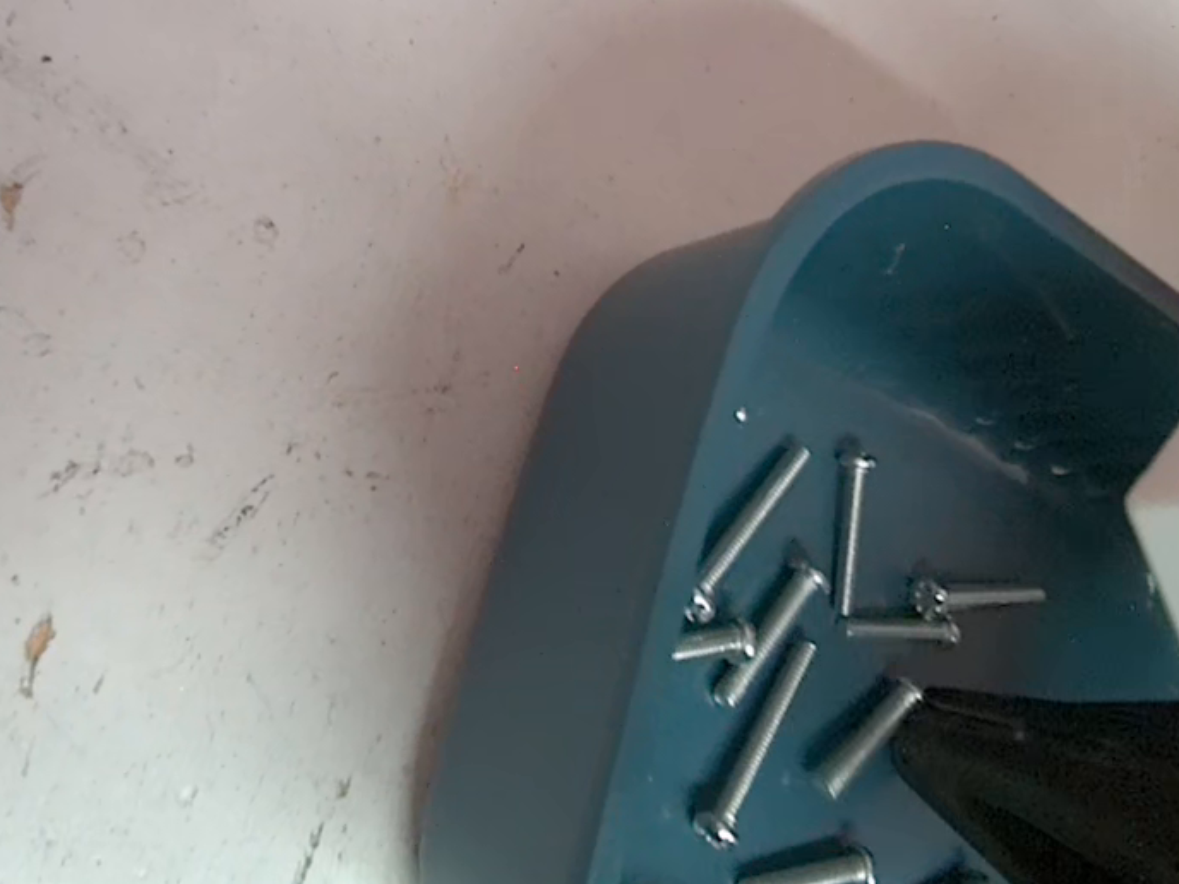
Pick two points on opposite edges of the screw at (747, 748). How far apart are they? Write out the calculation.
Physical size ≈ 3.9 cm
Endpoints: (708, 839), (788, 654)
Apparent size = √((788 - 708)² + (839 - 654)²) = 202 px
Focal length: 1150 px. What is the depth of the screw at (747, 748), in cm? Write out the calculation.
Depth = focal length · physical size / apparent size = 1150 · 3.9 / 202 = 22.2 cm
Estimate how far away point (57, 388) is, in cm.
17.4
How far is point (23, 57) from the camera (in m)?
0.174
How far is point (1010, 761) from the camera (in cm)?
23.9
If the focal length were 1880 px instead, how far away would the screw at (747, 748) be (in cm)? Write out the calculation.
Depth = focal length · physical size / apparent size = 1880 · 3.9 / 202 = 36.3 cm
